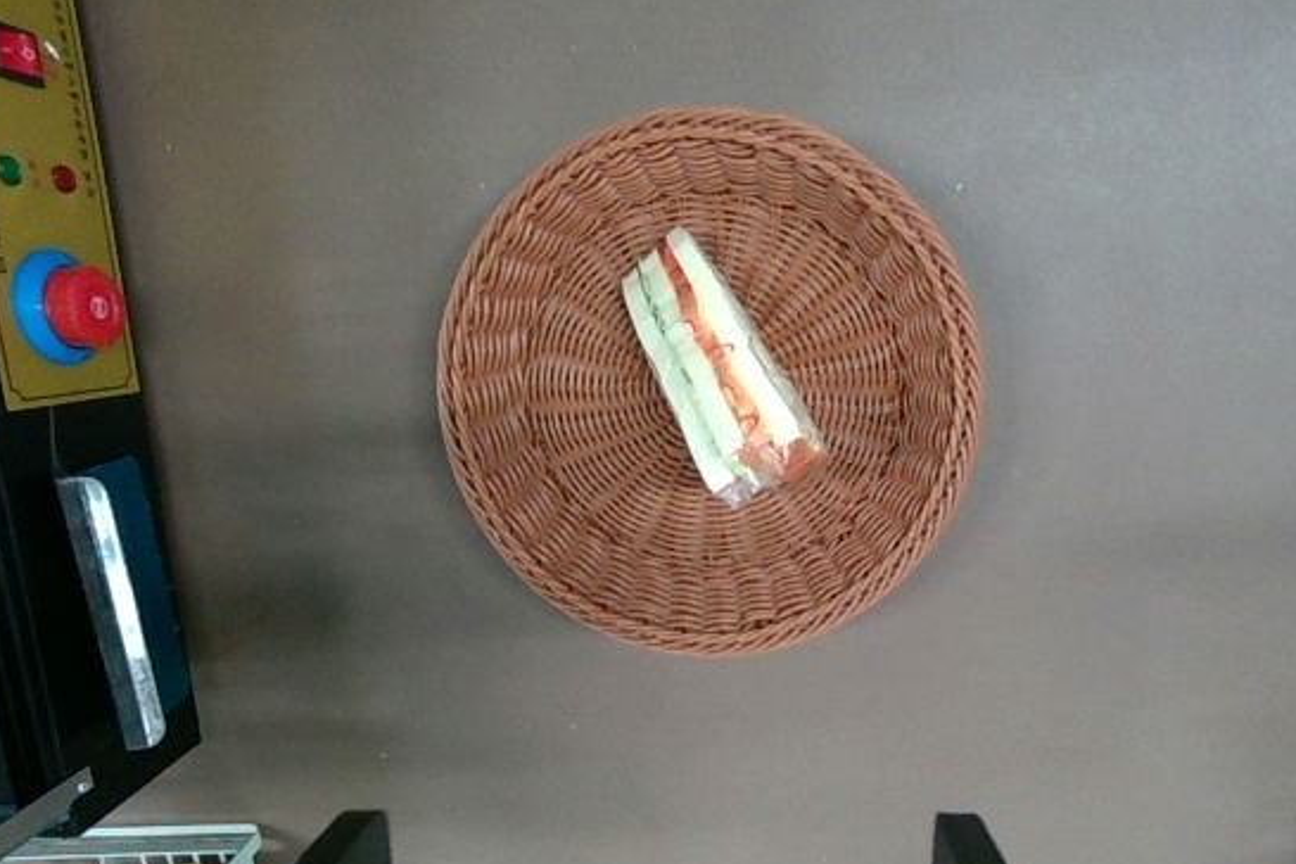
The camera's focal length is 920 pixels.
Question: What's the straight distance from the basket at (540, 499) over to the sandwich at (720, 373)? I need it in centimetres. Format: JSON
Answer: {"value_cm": 16}

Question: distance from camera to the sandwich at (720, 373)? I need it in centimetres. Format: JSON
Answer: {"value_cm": 44}

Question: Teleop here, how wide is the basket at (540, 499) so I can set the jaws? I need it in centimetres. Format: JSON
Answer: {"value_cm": 29}

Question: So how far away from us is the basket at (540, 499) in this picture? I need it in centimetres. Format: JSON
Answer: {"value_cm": 55}

